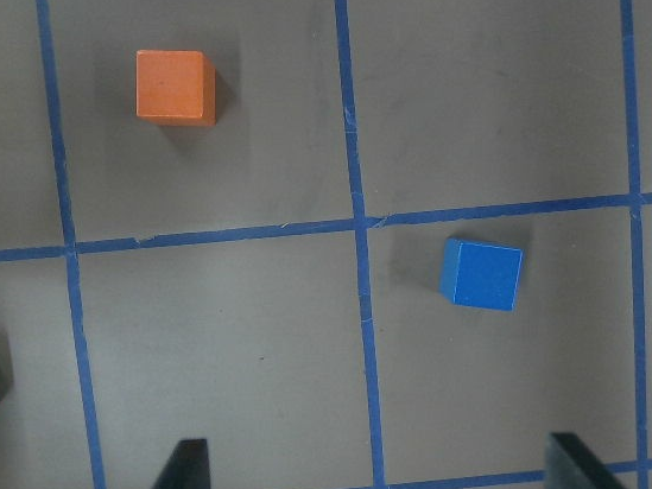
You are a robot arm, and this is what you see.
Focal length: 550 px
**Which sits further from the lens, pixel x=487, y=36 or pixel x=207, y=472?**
Pixel x=487, y=36

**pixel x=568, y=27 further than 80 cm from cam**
No

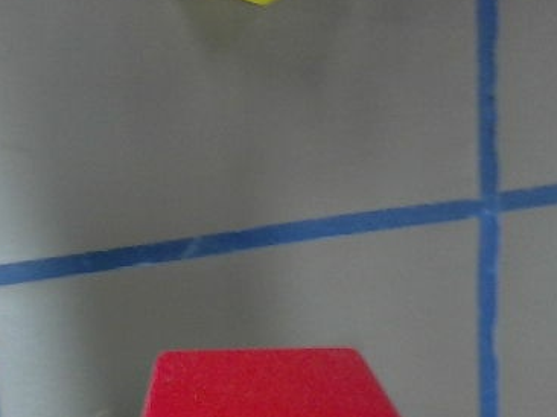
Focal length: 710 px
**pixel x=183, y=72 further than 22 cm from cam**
Yes

